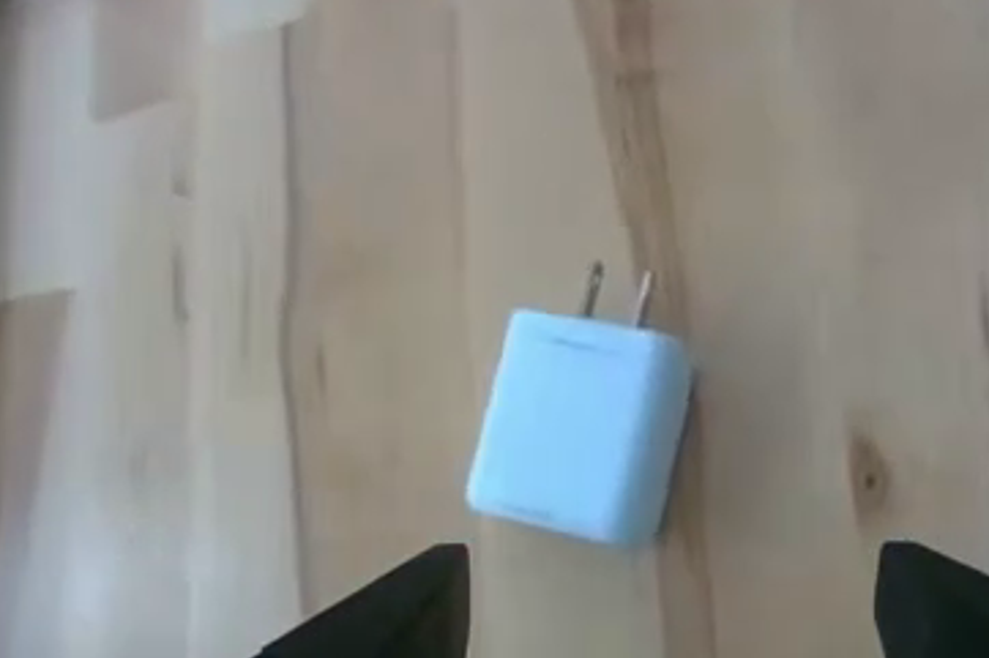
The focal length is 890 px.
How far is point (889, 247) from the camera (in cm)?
19.5
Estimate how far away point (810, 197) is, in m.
0.20
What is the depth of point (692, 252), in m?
0.21
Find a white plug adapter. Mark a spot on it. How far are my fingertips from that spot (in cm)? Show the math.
Where the fingertips would meet: at (680, 574), depth ≈ 11.0 cm
White plug adapter: at (583, 424), depth ≈ 18.1 cm
Forward = object depth − fingertip depth = 18.1 − 11.0 = 7.1 cm
Right of the fingertips ≈ -1.3 cm
Down from the fingertips ≈ -1.8 cm
Straight-line distance = √(forward² + right² + down²) = √(7.1² + (-1.3)² + (-1.8)²) = 7.4 cm
